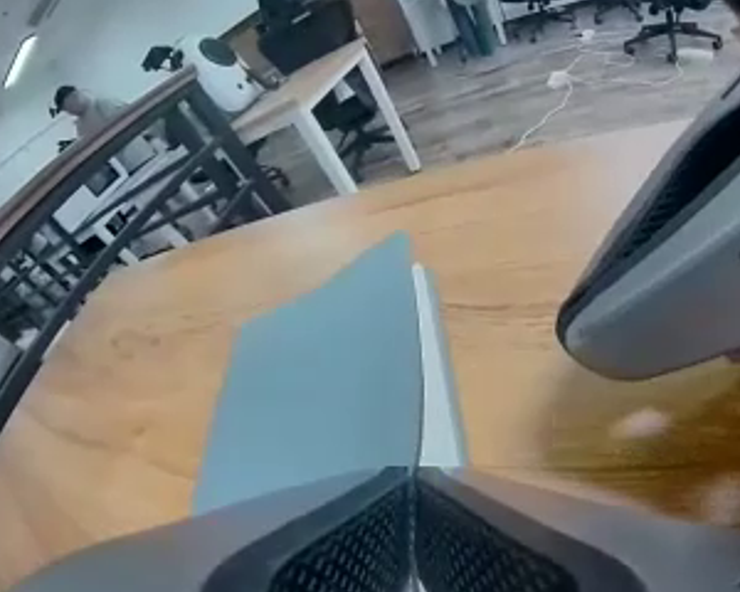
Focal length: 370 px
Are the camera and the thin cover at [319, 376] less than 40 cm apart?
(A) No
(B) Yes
B

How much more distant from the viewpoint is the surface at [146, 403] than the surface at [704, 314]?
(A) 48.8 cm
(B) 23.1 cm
B

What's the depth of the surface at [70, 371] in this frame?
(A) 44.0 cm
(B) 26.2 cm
A

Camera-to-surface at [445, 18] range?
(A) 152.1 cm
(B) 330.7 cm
B

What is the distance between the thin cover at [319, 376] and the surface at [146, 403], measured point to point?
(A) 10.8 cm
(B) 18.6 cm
B

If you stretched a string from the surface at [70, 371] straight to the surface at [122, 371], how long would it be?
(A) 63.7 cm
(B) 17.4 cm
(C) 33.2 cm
B

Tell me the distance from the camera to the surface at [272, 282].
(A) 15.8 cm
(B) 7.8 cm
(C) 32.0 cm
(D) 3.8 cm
C

